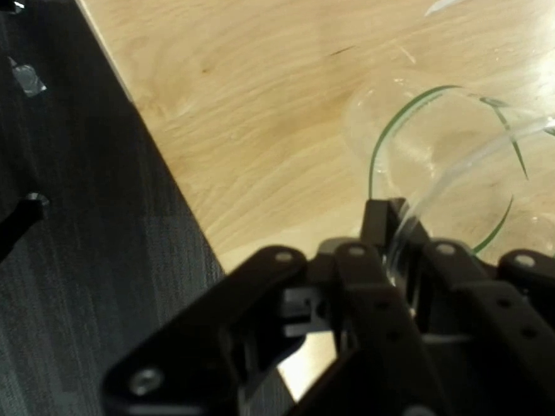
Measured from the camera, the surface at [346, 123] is 247 mm away.
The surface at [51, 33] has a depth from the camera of 976 mm.
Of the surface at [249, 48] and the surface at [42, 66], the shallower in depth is the surface at [249, 48].
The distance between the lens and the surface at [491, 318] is 86 mm.
